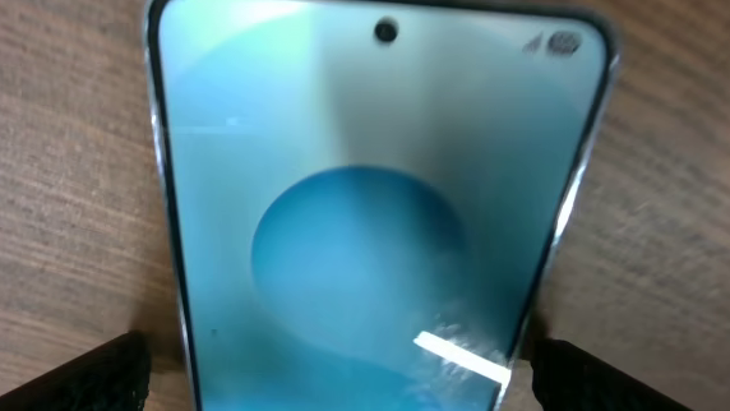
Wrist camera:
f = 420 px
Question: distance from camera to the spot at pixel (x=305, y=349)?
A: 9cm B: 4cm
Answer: A: 9cm

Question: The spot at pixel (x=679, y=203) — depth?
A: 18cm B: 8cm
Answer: B: 8cm

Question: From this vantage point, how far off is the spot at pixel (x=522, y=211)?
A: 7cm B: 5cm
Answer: A: 7cm

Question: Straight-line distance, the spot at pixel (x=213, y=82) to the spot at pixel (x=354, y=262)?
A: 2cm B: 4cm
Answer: B: 4cm

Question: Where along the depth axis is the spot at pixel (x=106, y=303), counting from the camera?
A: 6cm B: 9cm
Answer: B: 9cm

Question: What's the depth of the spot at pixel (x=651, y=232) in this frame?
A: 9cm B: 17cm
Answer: A: 9cm

